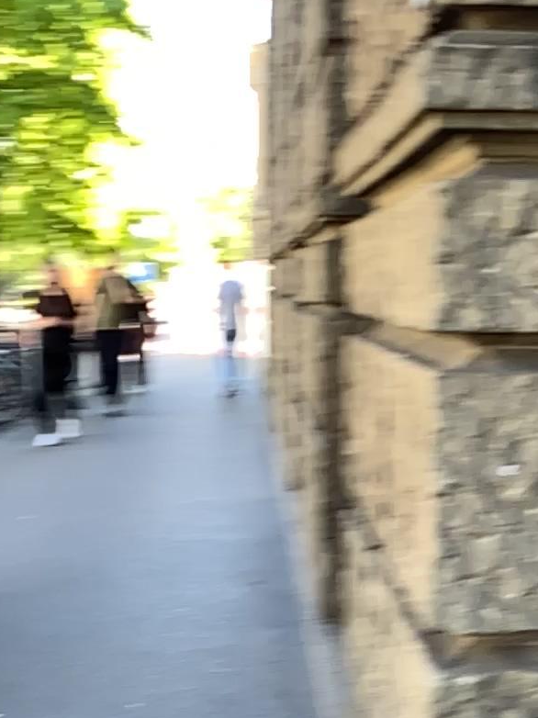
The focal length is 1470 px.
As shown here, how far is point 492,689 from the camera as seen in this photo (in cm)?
243

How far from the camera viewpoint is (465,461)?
2.40 meters

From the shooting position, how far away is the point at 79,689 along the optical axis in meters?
4.93

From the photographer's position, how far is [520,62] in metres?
2.36

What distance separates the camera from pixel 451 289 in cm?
238

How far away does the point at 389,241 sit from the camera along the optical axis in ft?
8.07
